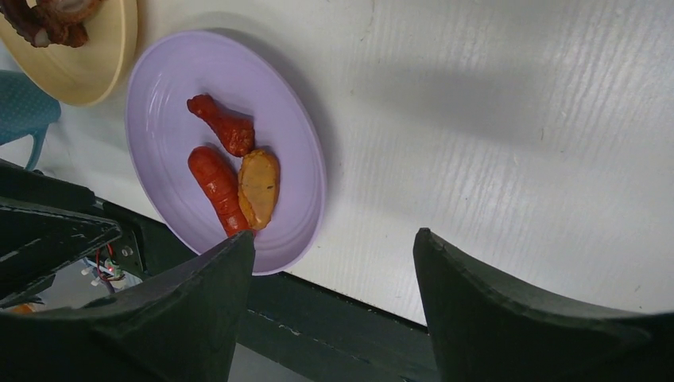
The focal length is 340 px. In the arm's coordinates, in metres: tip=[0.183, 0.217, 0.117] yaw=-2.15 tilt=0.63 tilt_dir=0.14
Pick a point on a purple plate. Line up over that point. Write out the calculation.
Purple plate: pixel (197, 63)
Going straight down, the gripper lands at: (401, 164)
Gap right in the image ≈ -0.162 m
Gap up in the image ≈ 0.061 m
Image right, in the arm's axes = (cos(yaw), sin(yaw)) = (cos(-2.15), sin(-2.15)) = (-0.547, -0.837)
Image up, in the arm's axes = (-sin(yaw), cos(yaw)) = (0.837, -0.547)
Move = gap right × image right + gap up × image up = -0.162 × (-0.547, -0.837) + 0.061 × (0.837, -0.547) = (0.140, 0.102) m
Goal = tip + move = (0.183, 0.217) + (0.140, 0.102) = (0.323, 0.319) m
Length of the move = √(0.140² + 0.102²) = 0.173 m
Lined up before moving (within 0.02 m)? 0.173 ≥ 0.02, so no
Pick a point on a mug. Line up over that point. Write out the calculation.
Mug: pixel (29, 109)
Going straight down, the gripper lands at: (401, 164)
Gap right in the image ≈ -0.383 m
Gap up in the image ≈ 0.014 m
Image right, in the arm's axes = (cos(yaw), sin(yaw)) = (cos(-2.15), sin(-2.15)) = (-0.547, -0.837)
Image up, in the arm's axes = (-sin(yaw), cos(yaw)) = (0.837, -0.547)
Move = gap right × image right + gap up × image up = -0.383 × (-0.547, -0.837) + 0.014 × (0.837, -0.547) = (0.221, 0.313) m
Goal = tip + move = (0.183, 0.217) + (0.221, 0.313) = (0.404, 0.530) m
Length of the move = √(0.221² + 0.313²) = 0.383 m
Lined up before moving (within 0.02 m)? 0.383 ≥ 0.02, so no
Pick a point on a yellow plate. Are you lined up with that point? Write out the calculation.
Yellow plate: pixel (75, 73)
Going straight down, the gripper lands at: (401, 164)
Gap right in the image ≈ -0.328 m
Gap up in the image ≈ 0.048 m
Image right, in the arm's axes = (cos(yaw), sin(yaw)) = (cos(-2.15), sin(-2.15)) = (-0.547, -0.837)
Image up, in the arm's axes = (-sin(yaw), cos(yaw)) = (0.837, -0.547)
Move = gap right × image right + gap up × image up = -0.328 × (-0.547, -0.837) + 0.048 × (0.837, -0.547) = (0.220, 0.248) m
Goal = tip + move = (0.183, 0.217) + (0.220, 0.248) = (0.403, 0.465) m
Length of the move = √(0.220² + 0.248²) = 0.332 m
Lined up (within 0.02 m)? 0.332 ≥ 0.02, so no
